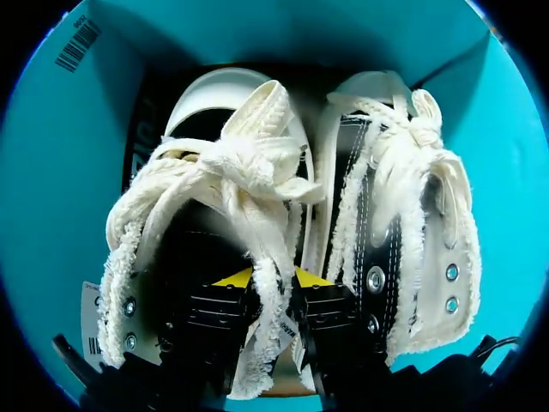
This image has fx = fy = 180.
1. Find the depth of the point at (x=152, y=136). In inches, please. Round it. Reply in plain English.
The range from the camera to the point at (x=152, y=136) is 5 in.
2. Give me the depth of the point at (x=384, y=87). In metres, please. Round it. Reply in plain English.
The distance from the camera to the point at (x=384, y=87) is 0.08 m.
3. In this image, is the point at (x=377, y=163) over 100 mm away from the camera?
no
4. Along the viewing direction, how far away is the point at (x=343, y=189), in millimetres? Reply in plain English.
The distance between the lens and the point at (x=343, y=189) is 85 mm.
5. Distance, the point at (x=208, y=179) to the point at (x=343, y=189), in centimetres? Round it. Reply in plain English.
The point at (x=208, y=179) and the point at (x=343, y=189) are 6 cm apart.
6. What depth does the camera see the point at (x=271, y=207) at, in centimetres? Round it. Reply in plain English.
In this image, the depth of the point at (x=271, y=207) is roughly 8 cm.
